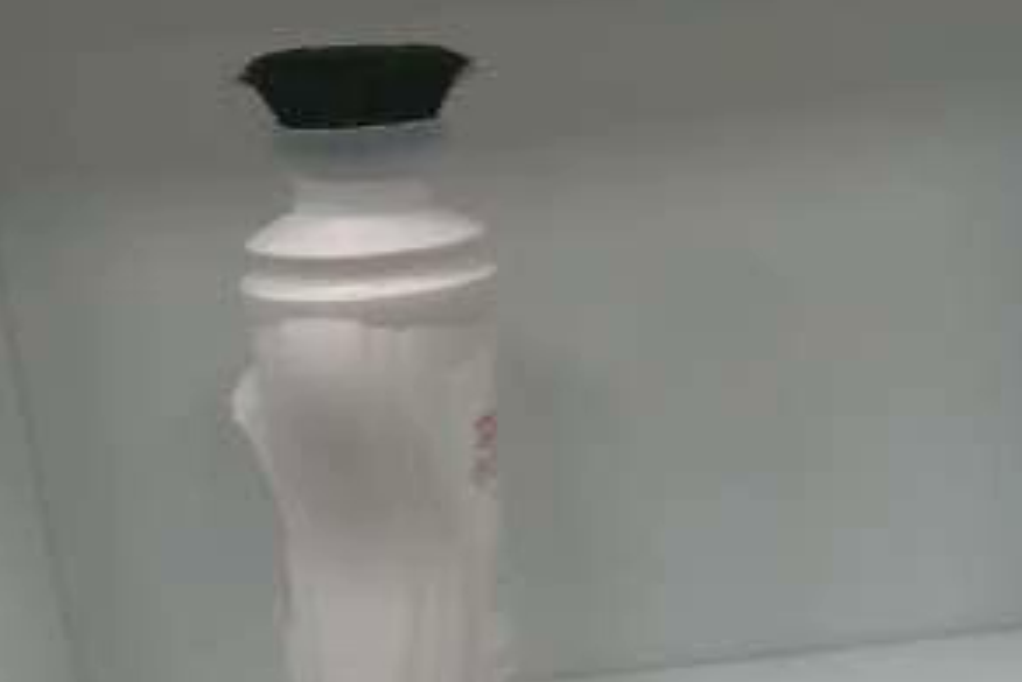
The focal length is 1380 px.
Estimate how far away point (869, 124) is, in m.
0.29
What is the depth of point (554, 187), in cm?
29.8
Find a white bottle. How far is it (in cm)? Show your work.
Location: (365, 396)
Opposite edges: (264, 465), (494, 450)
Apparent size = √((494 − 264)² + (465 − 450)²) = 230 px
Physical size ≈ 3.7 cm
Depth = focal length × physical size ÷ apparent size = 1380 × 3.7 ÷ 230 = 22.2 cm
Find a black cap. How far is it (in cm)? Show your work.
Location: (344, 85)
Opposite edges: (254, 90), (453, 83)
Apparent size = √((453 − 254)² + (90 − 83)²) = 199 px
Physical size ≈ 3.0 cm
Depth = focal length × physical size ÷ apparent size = 1380 × 3.0 ÷ 199 = 20.8 cm
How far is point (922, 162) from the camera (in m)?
0.30
